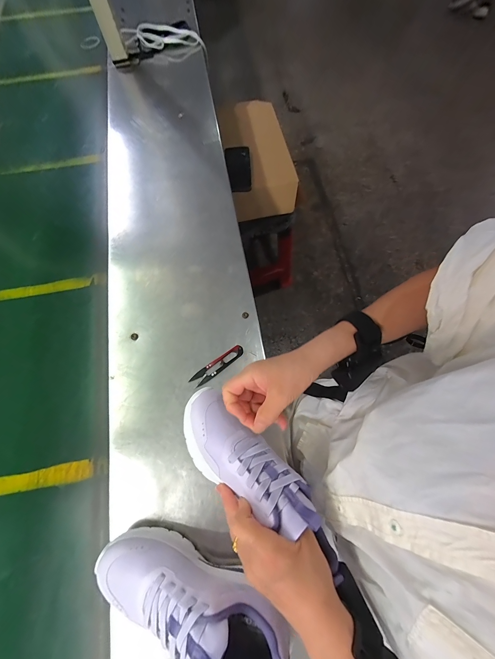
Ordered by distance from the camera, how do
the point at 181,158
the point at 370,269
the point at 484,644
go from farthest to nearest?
the point at 370,269 > the point at 181,158 > the point at 484,644

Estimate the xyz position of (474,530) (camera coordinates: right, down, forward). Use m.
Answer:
(0.148, 0.132, 0.169)

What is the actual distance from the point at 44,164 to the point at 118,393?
1.962ft

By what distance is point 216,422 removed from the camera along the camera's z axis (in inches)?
12.67

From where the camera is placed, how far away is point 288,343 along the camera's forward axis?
1.17 metres

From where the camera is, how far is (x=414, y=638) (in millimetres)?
186

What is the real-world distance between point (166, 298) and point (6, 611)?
0.50 m

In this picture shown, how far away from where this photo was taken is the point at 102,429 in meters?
0.43

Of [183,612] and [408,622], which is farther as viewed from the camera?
[183,612]

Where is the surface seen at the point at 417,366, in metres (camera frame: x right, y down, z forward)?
(0.235, 0.052, 0.359)

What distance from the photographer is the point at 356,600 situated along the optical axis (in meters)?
0.27

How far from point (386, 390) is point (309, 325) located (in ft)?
2.94

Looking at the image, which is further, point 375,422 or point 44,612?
point 44,612

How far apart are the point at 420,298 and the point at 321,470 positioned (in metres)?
0.27

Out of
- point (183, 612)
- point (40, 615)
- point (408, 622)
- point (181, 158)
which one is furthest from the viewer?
point (181, 158)

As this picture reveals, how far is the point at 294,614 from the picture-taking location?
0.777ft

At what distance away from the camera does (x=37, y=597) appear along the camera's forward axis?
1.178 feet

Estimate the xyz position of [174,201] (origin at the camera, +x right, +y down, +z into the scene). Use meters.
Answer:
(-0.156, -0.273, 0.552)

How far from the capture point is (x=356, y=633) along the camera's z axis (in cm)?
22.6

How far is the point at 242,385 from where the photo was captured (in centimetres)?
29.9

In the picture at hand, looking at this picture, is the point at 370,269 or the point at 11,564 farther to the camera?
the point at 370,269

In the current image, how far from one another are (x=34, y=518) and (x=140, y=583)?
0.22 metres

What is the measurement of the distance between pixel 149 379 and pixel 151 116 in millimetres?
628
